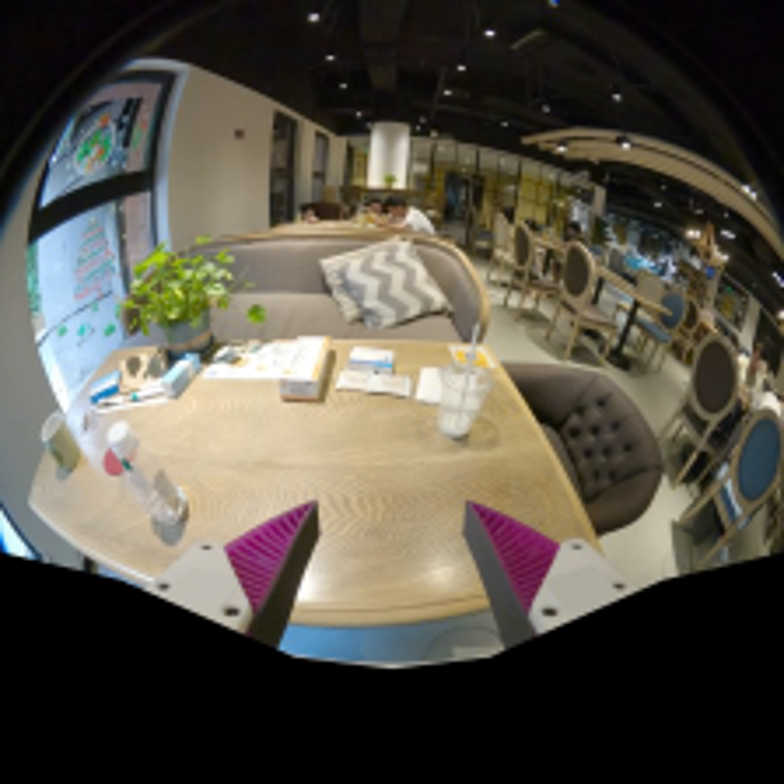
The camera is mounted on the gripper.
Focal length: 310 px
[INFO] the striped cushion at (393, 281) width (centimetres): 44.0
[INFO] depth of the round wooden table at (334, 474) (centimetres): 43.5
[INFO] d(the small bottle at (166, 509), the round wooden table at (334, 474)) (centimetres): 25.9
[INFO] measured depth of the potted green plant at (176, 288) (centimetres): 49.8
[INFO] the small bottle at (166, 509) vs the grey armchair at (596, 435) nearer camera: small bottle
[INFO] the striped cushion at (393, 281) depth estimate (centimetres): 129.8
